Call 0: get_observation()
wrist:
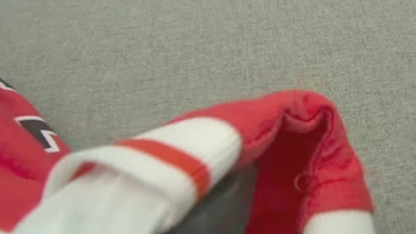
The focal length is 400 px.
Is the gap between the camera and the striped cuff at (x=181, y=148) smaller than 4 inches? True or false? true
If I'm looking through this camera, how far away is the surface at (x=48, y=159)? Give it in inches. 6.5 inches
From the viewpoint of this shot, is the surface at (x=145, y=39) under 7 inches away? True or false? false
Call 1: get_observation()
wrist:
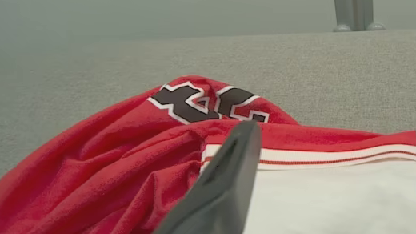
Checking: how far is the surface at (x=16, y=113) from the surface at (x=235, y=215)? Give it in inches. 16.8 inches
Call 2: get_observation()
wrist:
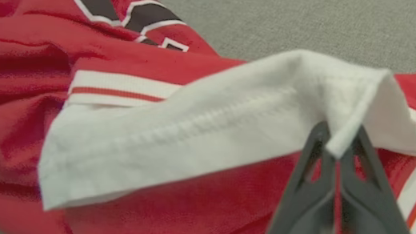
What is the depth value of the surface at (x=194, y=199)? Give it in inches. 6.0 inches
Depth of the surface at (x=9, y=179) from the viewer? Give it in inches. 7.6 inches
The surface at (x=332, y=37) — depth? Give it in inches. 10.4 inches
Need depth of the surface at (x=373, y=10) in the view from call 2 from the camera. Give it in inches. 11.3 inches
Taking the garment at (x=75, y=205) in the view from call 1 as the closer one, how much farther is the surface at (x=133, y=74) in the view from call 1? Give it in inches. 8.4 inches
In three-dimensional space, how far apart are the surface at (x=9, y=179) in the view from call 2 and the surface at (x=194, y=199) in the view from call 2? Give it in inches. 3.4 inches
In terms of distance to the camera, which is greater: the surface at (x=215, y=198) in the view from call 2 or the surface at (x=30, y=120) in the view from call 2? the surface at (x=30, y=120) in the view from call 2
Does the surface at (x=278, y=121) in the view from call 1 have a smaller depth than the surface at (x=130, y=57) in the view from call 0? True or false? false
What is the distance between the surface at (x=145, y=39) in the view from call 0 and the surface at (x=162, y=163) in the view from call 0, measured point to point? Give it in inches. 7.4 inches
